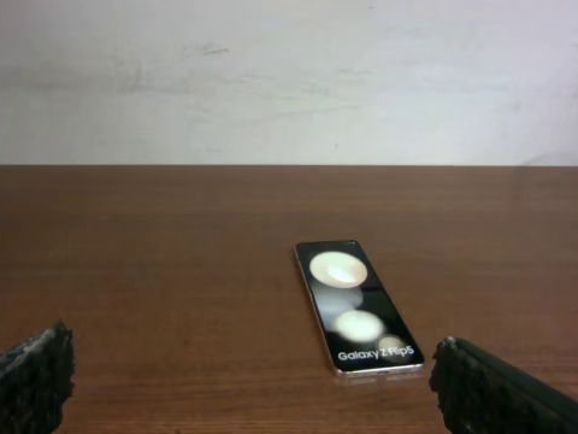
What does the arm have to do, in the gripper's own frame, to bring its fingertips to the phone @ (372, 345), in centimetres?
right by 8.9; down by 15.7; forward by 16.4
